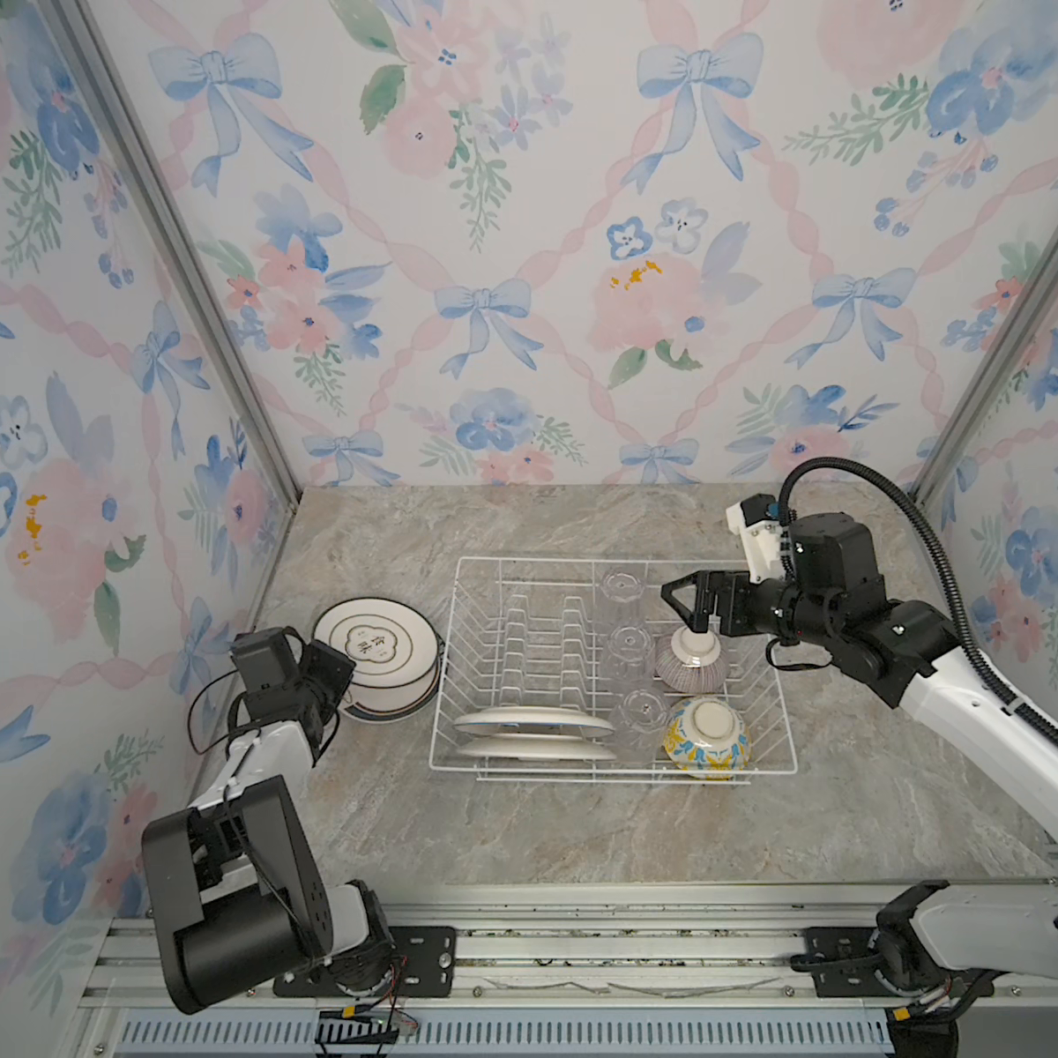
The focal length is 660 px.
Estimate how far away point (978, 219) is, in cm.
87.7
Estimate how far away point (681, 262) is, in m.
0.93
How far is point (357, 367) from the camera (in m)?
1.05
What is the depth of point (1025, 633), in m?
0.99
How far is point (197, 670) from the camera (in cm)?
96.3
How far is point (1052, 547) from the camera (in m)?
0.94
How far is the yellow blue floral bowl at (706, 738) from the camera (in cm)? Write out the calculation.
Edge pixels: (706, 696), (706, 779)
Physical size ≈ 10.6 cm
Size in the image = 779 - 696 = 83 px
Distance from the camera = focal length * physical size / size in the image = 660 * 10.6 / 83 = 84.3 cm
